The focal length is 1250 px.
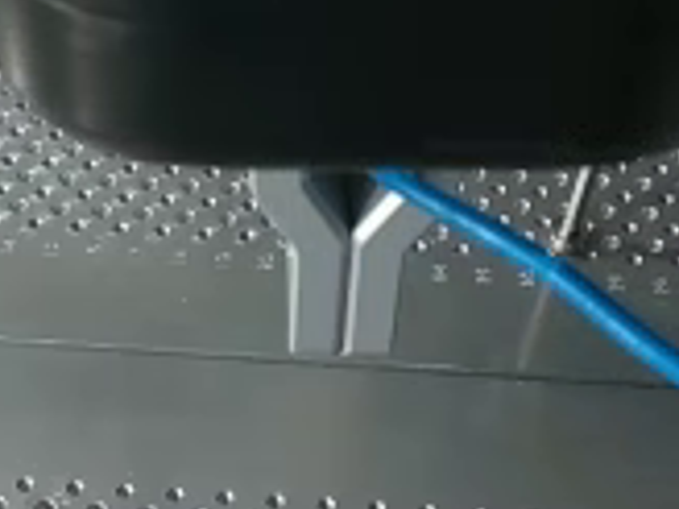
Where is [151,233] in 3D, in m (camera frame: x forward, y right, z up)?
(0.583, -0.088, 0.010)

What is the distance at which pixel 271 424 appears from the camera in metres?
0.520

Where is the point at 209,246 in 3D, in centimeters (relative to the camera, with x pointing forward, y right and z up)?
(58.1, -6.1, 0.4)

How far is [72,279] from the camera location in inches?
22.09

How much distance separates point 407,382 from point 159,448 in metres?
0.110

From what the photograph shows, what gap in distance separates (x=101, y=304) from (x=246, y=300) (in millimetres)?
65

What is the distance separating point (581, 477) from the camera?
51.5cm

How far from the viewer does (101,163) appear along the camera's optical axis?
61.1 centimetres

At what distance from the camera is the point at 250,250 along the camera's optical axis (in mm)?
580

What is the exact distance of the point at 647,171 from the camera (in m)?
0.633

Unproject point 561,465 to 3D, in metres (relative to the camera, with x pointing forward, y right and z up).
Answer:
(0.518, 0.090, -0.086)

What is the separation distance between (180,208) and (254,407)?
118 millimetres

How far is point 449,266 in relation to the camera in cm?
58.3

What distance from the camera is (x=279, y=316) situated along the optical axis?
557 mm

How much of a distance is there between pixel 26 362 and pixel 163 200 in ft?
0.364

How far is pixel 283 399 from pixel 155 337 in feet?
0.210

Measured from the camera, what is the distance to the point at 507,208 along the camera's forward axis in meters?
0.610

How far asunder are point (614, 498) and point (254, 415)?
0.148 meters
